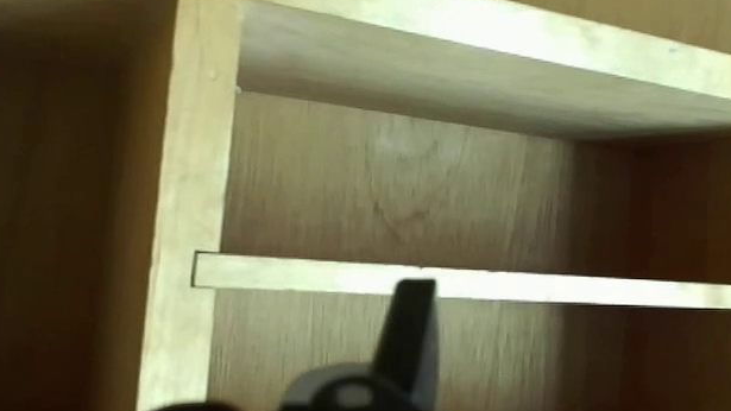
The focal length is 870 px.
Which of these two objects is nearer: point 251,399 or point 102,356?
point 102,356

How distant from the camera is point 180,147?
0.812 feet

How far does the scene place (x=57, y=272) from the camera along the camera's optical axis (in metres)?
0.368

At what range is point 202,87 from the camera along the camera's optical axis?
0.251 m

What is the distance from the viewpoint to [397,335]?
13.4cm

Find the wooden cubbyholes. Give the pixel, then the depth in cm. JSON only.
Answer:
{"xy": [427, 188], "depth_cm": 42.8}

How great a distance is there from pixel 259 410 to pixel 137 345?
0.153 meters

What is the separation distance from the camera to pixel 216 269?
250 millimetres

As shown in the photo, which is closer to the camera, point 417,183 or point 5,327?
point 5,327

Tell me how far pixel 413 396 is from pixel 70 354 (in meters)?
0.272

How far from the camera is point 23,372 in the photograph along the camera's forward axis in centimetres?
36.4

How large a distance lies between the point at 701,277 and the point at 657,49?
15.2 centimetres

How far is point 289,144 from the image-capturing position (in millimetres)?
404

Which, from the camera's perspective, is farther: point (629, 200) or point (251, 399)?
point (629, 200)

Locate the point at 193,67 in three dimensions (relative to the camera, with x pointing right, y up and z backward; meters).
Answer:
(-0.046, 0.038, -0.250)

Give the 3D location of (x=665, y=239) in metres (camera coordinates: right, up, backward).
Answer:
(0.157, -0.018, -0.441)

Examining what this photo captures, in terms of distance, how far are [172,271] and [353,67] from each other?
0.119 m

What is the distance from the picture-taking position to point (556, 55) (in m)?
0.295
